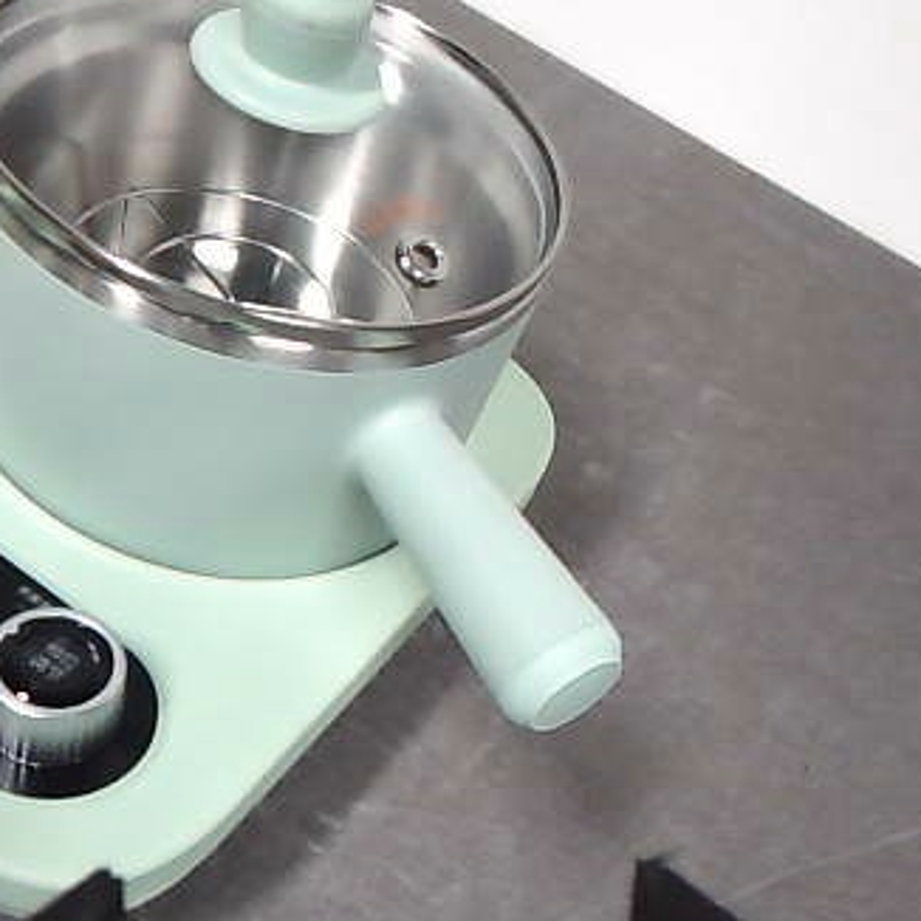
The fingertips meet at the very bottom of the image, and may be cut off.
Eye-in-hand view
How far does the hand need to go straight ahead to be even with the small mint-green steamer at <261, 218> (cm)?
28.2 cm
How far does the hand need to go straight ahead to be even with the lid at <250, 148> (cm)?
27.2 cm
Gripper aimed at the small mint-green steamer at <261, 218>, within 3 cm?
nope
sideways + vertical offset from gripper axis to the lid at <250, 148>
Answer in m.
left 0.035 m; up 0.062 m
